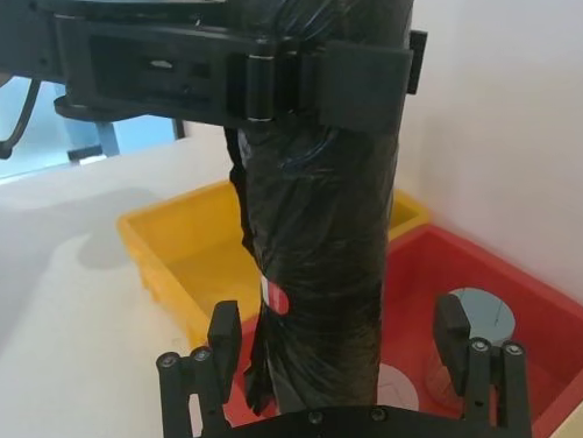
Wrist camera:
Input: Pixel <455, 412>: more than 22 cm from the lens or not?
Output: yes
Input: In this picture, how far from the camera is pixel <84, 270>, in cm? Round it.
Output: about 47 cm
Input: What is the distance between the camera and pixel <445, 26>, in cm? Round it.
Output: about 37 cm
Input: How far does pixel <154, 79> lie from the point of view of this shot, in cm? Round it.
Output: about 10 cm
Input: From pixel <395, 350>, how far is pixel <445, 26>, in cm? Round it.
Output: about 27 cm
